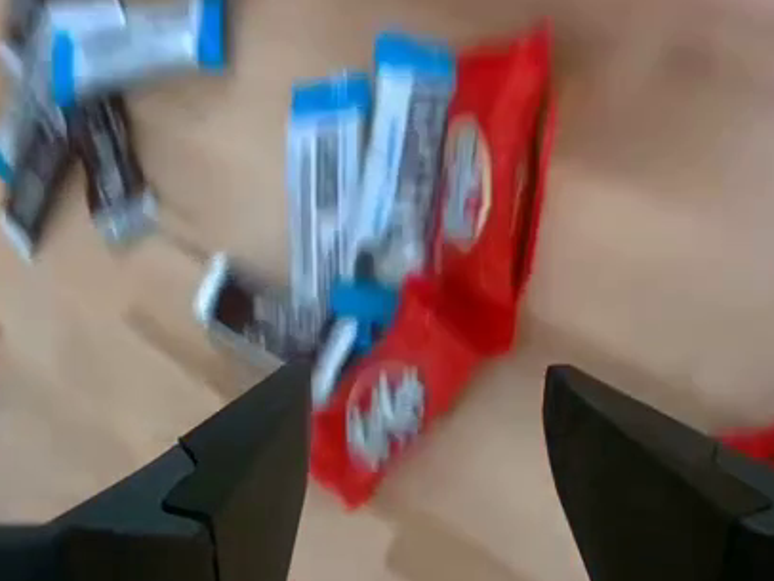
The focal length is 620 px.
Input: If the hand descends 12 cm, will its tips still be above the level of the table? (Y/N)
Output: N
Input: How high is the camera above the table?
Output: approximately 19.1 cm
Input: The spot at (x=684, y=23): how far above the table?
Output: approximately 0.0 cm
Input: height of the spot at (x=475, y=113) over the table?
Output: approximately 2.0 cm
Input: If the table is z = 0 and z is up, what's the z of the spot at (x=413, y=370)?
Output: approximately 2.0 cm
